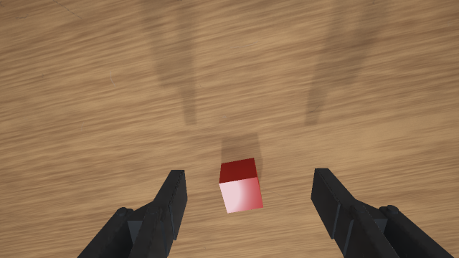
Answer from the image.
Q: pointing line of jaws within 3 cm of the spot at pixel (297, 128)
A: nope
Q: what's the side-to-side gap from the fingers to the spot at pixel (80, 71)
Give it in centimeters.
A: left 12.5 cm
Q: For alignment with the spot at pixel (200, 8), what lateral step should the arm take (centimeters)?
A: left 3.3 cm
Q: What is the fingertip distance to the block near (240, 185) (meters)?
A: 0.021 m
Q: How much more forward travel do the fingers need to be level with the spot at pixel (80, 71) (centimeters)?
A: 4.6 cm
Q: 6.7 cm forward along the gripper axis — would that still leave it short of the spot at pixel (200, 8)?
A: nope
